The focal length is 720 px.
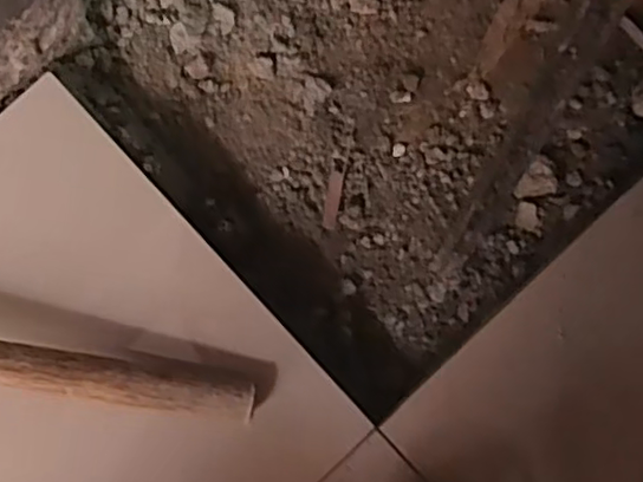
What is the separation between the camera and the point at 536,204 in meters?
0.502

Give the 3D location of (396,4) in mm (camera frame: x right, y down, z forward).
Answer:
(51, -161, 485)

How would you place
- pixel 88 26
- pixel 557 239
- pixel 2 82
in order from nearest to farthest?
pixel 2 82 → pixel 88 26 → pixel 557 239

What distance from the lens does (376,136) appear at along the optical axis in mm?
489

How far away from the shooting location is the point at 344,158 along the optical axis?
488 millimetres

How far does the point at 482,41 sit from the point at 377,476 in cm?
28.9

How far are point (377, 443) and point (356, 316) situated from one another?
8.1 cm

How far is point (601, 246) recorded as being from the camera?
47.7cm

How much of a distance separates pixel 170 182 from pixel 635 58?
321 millimetres

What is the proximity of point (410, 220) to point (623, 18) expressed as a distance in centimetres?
19.9

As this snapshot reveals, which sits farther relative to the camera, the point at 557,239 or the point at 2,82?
the point at 557,239

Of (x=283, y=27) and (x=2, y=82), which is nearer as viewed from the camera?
(x=2, y=82)

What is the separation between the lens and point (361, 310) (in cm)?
50.1

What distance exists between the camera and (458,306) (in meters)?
0.503

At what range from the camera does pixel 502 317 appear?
47.8cm

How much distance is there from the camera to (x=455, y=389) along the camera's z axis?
47.4 centimetres

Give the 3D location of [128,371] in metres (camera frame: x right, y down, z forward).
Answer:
(-0.117, 0.078, 0.439)

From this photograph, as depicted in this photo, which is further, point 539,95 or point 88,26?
point 539,95

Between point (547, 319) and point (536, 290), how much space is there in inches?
0.77

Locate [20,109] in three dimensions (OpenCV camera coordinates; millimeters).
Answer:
(-184, -80, 422)

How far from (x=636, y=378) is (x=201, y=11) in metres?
0.362

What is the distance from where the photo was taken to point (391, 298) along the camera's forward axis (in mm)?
504

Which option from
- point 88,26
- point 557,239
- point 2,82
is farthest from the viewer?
point 557,239
